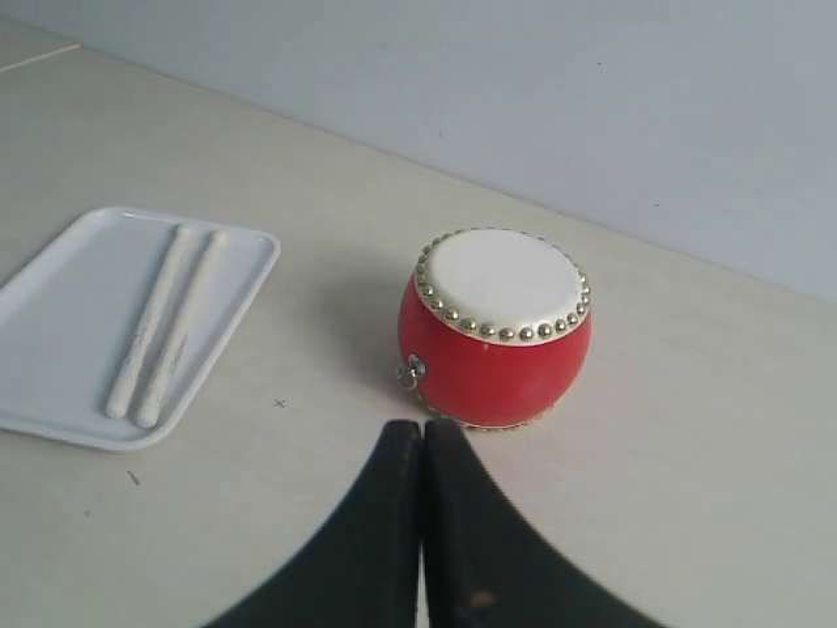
The direct distance between the tray located at 66,302 and the drum located at 493,352 works out to 0.357m.
In terms of distance to the camera, between the drumsticks located at 178,327 and the drum located at 493,352 the larger belongs to the drumsticks.
